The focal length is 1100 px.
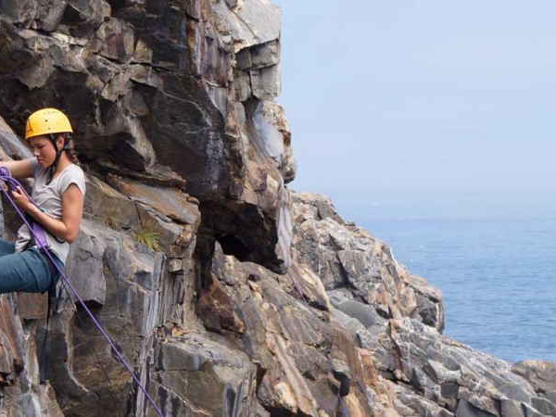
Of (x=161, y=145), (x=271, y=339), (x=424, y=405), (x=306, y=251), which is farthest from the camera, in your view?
(x=306, y=251)

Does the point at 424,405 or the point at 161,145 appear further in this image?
the point at 424,405

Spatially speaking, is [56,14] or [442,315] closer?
[56,14]

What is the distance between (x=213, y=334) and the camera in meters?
27.7

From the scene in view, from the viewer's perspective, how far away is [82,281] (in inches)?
790

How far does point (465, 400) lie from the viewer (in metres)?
48.3

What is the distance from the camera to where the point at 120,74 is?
22634mm

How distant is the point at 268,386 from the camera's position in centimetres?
2989

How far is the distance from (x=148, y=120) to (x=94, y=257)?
478 cm

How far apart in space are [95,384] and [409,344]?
31350 mm

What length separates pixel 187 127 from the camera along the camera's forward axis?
2426cm

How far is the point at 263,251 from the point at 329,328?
8589 millimetres

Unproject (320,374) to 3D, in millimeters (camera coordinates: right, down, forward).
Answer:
(1284, 5066, 33612)

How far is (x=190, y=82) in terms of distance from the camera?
2370 cm

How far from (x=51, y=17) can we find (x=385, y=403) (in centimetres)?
2495

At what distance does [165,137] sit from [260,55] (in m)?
4.61

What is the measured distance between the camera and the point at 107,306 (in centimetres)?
2082

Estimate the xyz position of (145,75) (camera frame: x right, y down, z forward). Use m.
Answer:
(-2.81, -2.83, 23.44)

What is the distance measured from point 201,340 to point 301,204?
42413 mm

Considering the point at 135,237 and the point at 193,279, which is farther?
the point at 193,279

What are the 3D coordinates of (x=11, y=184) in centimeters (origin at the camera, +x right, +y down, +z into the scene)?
(-344, -31, 1420)

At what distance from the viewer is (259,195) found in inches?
1087

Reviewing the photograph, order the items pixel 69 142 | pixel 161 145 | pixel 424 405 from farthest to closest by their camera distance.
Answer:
1. pixel 424 405
2. pixel 161 145
3. pixel 69 142
